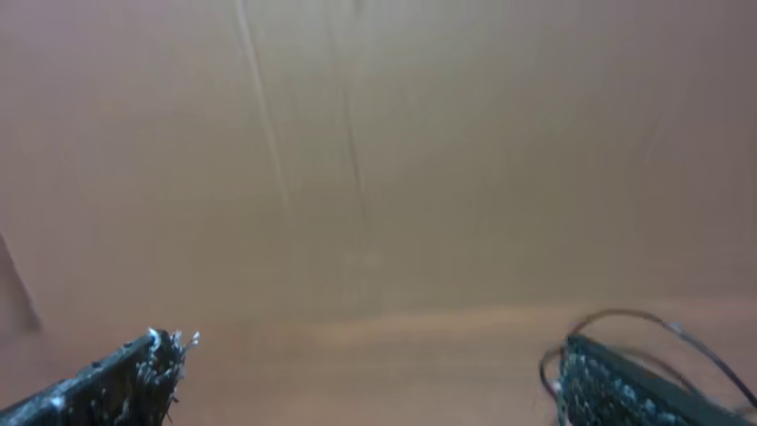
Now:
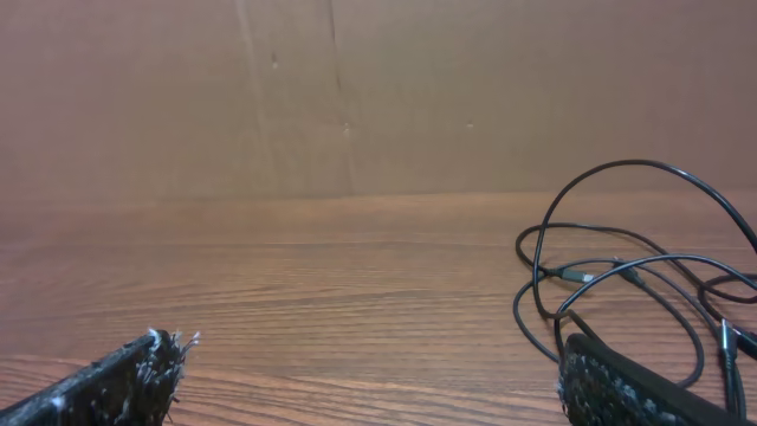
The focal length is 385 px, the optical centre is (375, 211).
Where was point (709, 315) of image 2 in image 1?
out of view
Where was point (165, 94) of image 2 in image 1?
[213, 231]
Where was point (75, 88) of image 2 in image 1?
[136, 230]
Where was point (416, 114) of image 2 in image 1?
[437, 237]
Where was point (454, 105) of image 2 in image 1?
[470, 228]
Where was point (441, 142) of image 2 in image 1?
[462, 260]
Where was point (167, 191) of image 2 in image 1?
[213, 313]
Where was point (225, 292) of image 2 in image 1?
out of view
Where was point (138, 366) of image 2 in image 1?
on the gripper
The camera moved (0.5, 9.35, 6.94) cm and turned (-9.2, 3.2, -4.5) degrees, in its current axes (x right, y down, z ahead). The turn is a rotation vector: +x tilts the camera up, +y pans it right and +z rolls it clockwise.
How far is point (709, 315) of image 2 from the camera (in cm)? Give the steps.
Same point in image 1: out of view, so can't triangulate
Depth by eye ≈ 33.3 cm
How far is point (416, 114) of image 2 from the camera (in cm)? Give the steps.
Same point in image 1: (437, 237)
Lens distortion: small
Without the rotation = (437, 237) rotated by (9.2, -3.2, 4.5) degrees = (415, 179)
Disparity in y = 179 - 114 = 65 px
Pixels from centre = 179 - 211 = -32 px
Depth = (focal length × move down - pixels from centre × move ahead) / disparity = (385 × 9.35 - (-32) × 6.94) / 65 = (3599.75 - (-222.08)) / 65 = 3821.83 / 65 = 58.8 cm
